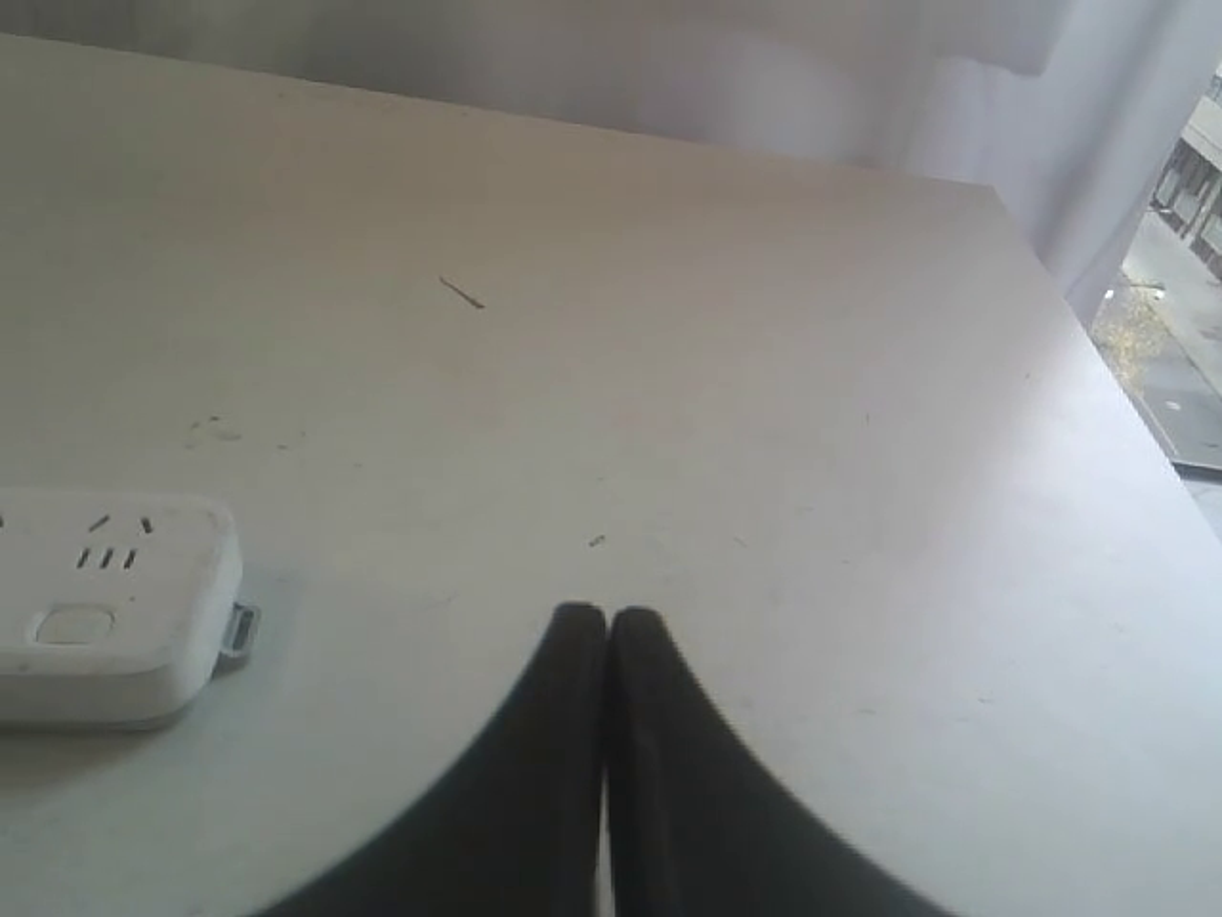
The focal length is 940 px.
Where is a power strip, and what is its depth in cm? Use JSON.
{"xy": [107, 604], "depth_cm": 25.2}
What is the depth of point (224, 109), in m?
0.603
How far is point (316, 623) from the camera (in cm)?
29.2
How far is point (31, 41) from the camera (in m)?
0.650
